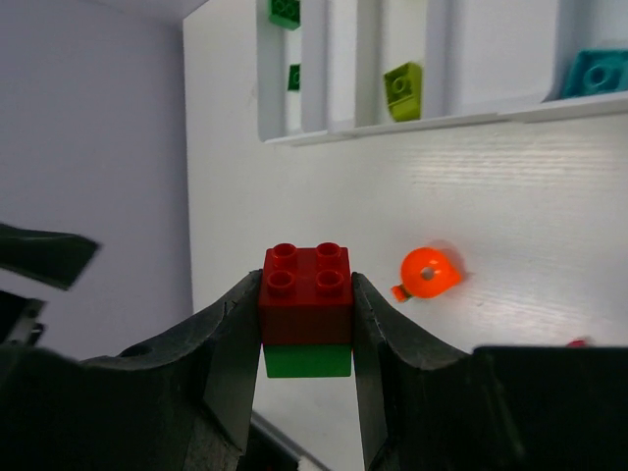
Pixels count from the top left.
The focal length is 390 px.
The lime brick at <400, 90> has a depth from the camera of 0.356 metres.
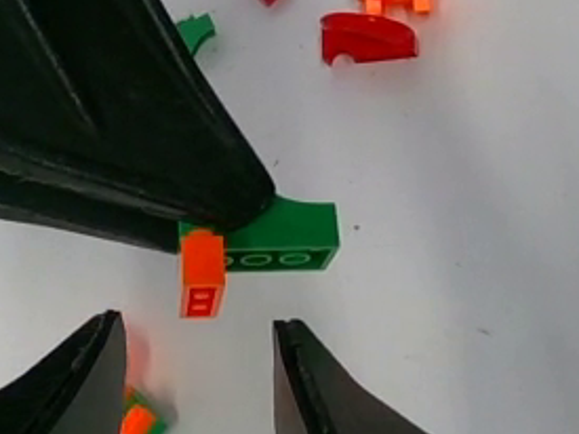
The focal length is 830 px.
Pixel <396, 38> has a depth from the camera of 0.416 metres.
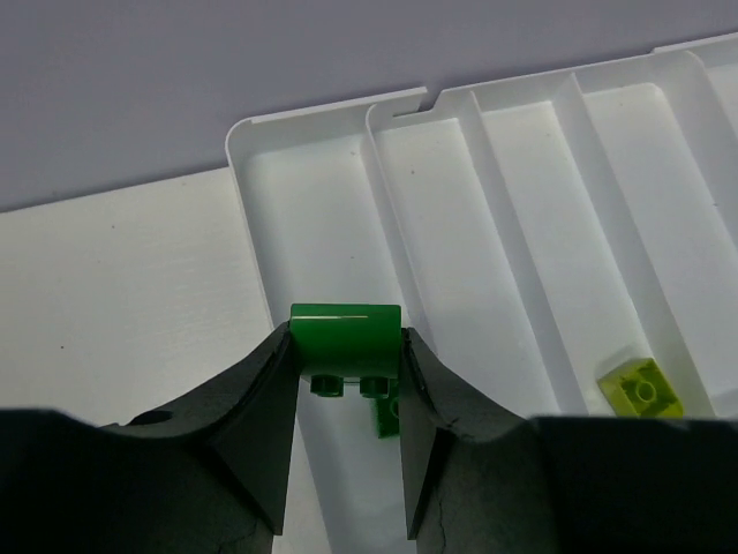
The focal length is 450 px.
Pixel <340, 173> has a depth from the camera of 0.318 metres.
